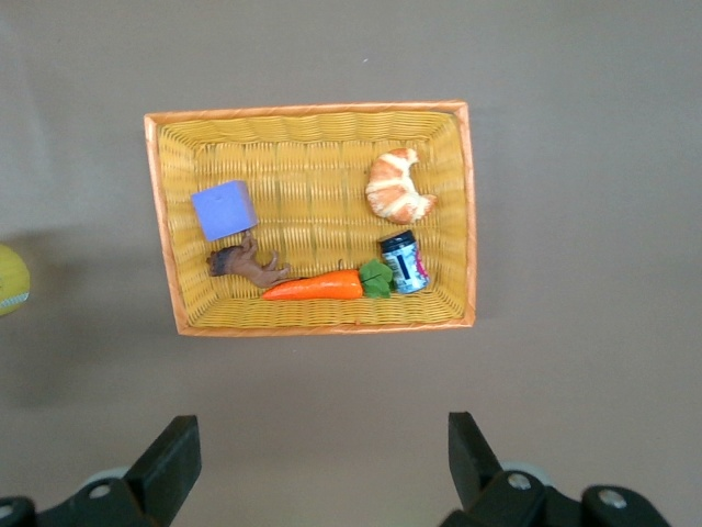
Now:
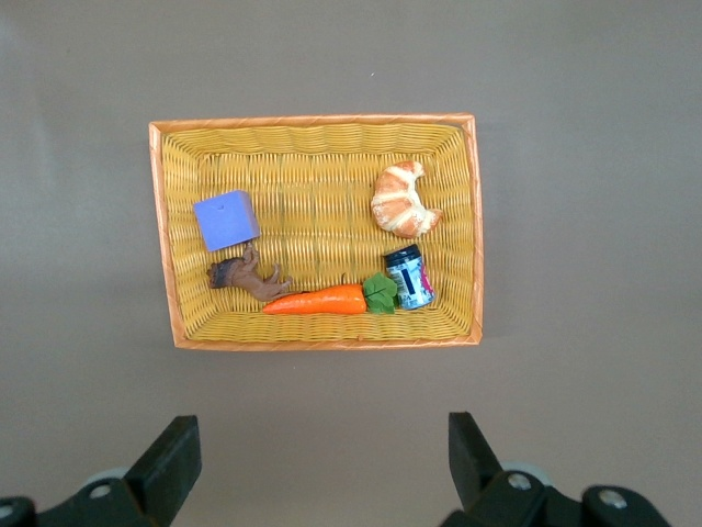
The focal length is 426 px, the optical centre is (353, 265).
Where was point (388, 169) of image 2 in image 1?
[383, 157]
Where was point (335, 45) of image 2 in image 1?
[327, 32]
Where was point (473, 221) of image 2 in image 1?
[466, 207]
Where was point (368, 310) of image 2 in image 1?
[364, 294]
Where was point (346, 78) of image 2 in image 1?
[339, 65]
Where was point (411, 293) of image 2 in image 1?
[407, 278]
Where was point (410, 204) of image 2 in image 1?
[405, 191]
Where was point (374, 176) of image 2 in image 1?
[369, 163]
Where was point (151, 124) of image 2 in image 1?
[147, 116]
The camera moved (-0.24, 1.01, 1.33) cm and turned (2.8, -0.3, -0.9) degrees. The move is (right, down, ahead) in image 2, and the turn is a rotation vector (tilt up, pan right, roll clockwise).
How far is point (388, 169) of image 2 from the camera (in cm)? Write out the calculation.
Same point in image 1: (383, 157)
Lens distortion: small
Without the rotation = (383, 157) rotated by (-2.8, 0.3, 0.9) degrees = (386, 179)
Shift in y = 179 − 169 = 10 px
Pixels from centre = 179 − 265 = -86 px
Depth = (focal length × move down − pixels from centre × move ahead) / shift = (426 × 1.01 − (-86) × 1.33) / 10 = (430.26 − (-114.38)) / 10 = 544.64 / 10 = 54.5 cm
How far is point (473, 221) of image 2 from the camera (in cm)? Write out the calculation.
Same point in image 1: (466, 207)
Lens distortion: small
Without the rotation = (466, 207) rotated by (-2.8, 0.3, 0.9) degrees = (469, 230)
Shift in y = 230 − 221 = 9 px, too small to triangulate
Depth by eye ≈ 52.8 cm
